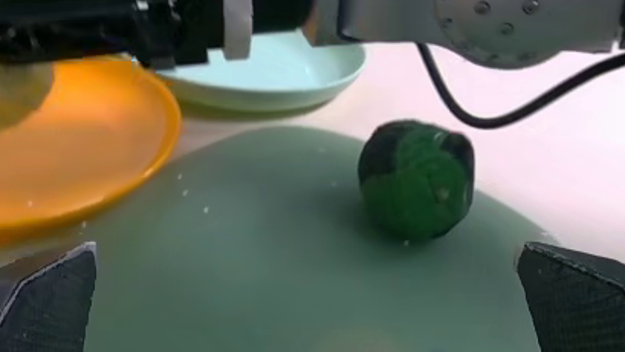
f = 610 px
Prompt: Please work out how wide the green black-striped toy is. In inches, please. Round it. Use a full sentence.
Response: Width-wise, the green black-striped toy comes in at 2 inches.

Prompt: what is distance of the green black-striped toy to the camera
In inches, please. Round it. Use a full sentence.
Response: From the lens, the green black-striped toy is about 10 inches away.

